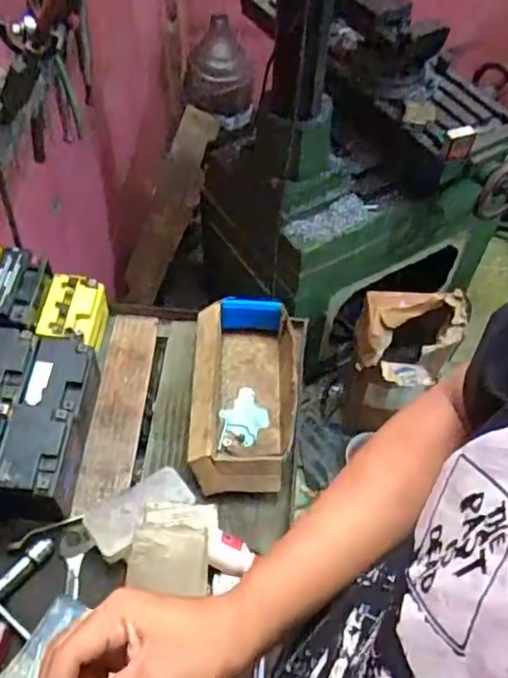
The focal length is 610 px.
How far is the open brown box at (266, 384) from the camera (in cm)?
84.5
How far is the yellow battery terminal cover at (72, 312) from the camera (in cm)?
87.0
